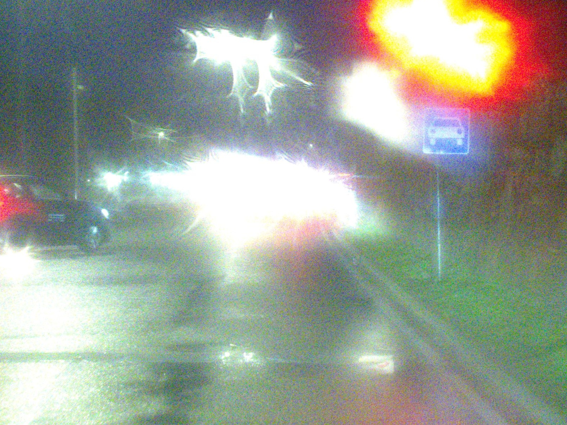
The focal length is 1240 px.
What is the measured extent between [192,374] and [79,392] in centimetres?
126

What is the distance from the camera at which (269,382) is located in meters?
9.43

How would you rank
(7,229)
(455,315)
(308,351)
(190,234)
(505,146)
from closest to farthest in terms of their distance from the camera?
(308,351), (455,315), (505,146), (7,229), (190,234)

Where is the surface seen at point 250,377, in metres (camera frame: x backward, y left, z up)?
(-9.69, 0.25, -1.28)

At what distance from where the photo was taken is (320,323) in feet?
44.0

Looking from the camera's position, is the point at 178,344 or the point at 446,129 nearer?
the point at 178,344

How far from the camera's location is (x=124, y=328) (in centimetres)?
1244

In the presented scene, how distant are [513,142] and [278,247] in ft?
201

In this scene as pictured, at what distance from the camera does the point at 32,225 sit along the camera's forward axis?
2356 cm

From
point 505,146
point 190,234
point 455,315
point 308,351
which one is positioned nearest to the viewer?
point 308,351

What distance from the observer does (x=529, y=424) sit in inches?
311

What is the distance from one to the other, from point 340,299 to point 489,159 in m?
2.68

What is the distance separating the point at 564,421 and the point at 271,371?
10.1 ft

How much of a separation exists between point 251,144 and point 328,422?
2742 inches

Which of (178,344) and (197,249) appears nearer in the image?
(178,344)

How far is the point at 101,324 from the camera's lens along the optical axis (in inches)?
515

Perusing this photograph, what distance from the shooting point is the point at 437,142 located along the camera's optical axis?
53.5ft

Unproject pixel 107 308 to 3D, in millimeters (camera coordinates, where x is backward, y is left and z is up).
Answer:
(-14306, 2032, -1099)

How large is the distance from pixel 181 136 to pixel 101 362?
220 ft

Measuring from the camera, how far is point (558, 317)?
1108 cm

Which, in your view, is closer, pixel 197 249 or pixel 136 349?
pixel 136 349

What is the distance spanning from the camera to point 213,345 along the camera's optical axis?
1155 centimetres

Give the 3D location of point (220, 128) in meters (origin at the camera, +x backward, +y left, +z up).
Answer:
(-76.93, 3.93, 5.16)
